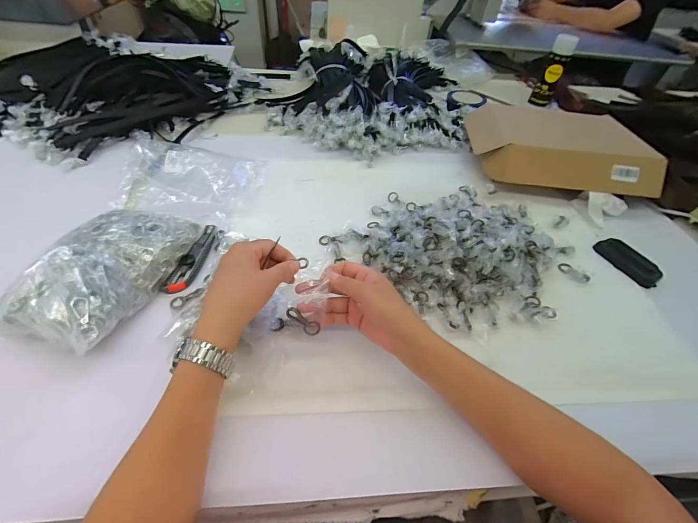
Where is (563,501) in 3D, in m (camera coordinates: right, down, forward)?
(0.207, 0.231, 0.322)

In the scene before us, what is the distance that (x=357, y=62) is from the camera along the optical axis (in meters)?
1.086

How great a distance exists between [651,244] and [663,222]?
0.199 ft

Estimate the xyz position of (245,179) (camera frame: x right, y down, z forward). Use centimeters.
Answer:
(-20.6, -16.4, 67.0)

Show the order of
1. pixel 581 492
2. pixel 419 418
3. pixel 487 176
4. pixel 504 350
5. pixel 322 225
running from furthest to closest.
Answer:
pixel 487 176
pixel 322 225
pixel 504 350
pixel 419 418
pixel 581 492

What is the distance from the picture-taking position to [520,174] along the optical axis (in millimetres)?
740

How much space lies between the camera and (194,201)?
0.620m

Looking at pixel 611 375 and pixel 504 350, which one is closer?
pixel 504 350

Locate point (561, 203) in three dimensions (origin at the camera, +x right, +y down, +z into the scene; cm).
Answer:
(44.1, -12.0, 69.4)

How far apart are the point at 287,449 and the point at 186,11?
169.7 cm

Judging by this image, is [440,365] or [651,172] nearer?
[440,365]

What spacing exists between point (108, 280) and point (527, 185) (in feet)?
2.676

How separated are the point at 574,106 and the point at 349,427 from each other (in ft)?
4.038

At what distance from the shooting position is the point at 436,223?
525mm

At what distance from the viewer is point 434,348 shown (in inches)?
14.54

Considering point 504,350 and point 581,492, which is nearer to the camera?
point 581,492

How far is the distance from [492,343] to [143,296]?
0.504m

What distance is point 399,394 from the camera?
406 millimetres

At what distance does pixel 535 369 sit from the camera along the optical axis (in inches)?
17.61

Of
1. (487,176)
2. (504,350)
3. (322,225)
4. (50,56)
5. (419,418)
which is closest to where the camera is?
(419,418)

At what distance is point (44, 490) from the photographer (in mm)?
612

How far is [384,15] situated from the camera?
1337 mm

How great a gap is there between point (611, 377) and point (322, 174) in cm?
72.6
